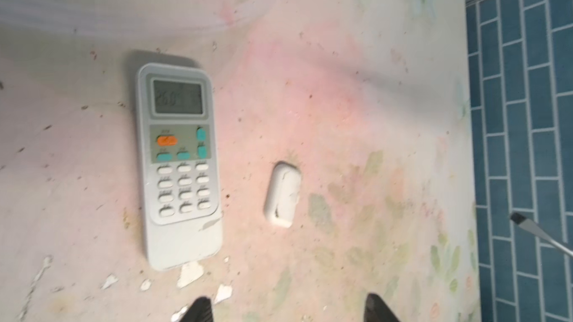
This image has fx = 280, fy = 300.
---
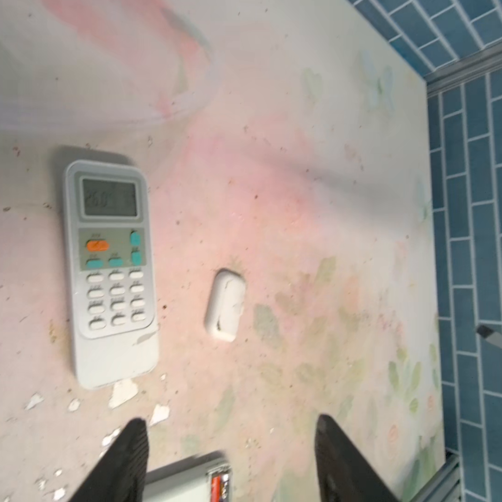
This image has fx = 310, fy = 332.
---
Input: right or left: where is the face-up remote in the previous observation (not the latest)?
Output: Left
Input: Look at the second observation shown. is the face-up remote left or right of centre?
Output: Left
